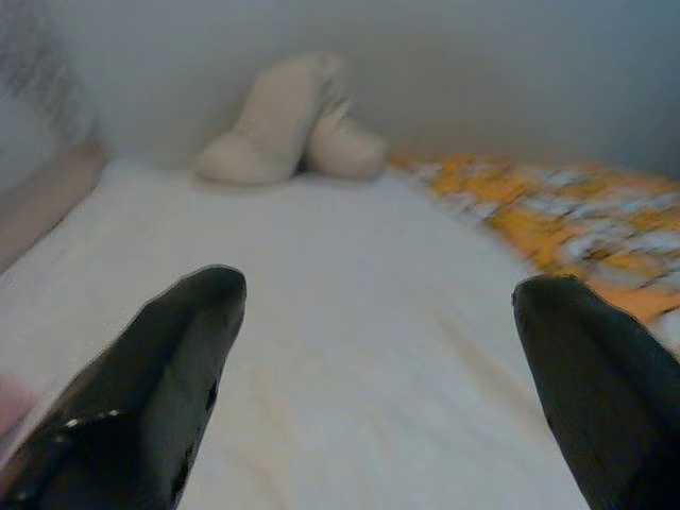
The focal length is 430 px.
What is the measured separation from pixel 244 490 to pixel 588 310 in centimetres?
31.3

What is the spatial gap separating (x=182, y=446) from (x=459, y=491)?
32.2cm

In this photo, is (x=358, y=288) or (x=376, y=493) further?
(x=358, y=288)

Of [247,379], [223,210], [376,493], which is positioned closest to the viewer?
[376,493]

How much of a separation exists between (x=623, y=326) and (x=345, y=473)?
313 millimetres

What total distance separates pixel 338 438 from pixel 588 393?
1.073 feet

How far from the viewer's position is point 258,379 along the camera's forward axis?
1.402 ft

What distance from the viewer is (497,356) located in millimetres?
482

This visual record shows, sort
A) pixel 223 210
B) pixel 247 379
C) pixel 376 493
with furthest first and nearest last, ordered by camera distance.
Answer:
pixel 223 210
pixel 247 379
pixel 376 493

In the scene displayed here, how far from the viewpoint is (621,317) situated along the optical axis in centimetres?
7.6

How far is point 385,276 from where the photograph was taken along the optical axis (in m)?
0.637

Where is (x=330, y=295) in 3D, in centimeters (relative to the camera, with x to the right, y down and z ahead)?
(-1.8, 5.2, 58.3)

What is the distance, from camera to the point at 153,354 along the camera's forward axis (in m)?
0.064

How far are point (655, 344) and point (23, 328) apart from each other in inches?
22.99

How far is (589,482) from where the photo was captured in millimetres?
73

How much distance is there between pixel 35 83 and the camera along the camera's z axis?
2.727 feet

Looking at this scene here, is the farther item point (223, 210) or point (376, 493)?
point (223, 210)

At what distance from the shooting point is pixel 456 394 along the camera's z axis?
0.427 metres

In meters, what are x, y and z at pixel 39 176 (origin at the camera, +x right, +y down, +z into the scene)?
(-0.566, -0.149, 0.798)

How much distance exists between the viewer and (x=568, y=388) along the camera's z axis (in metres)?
0.079

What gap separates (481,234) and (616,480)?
0.771 m

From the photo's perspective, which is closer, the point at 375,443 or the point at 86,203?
the point at 375,443

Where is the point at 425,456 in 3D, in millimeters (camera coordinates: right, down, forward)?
(67, 166, 359)
